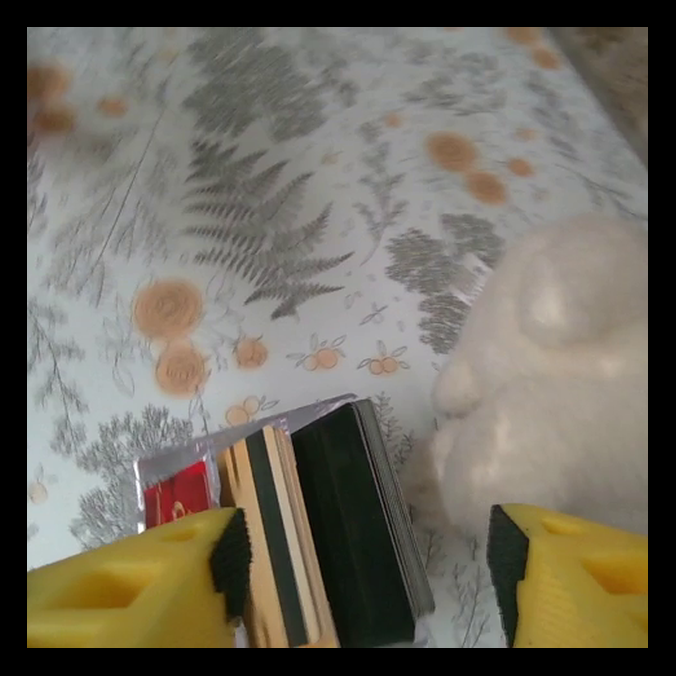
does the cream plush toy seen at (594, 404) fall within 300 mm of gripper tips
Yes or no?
Yes.
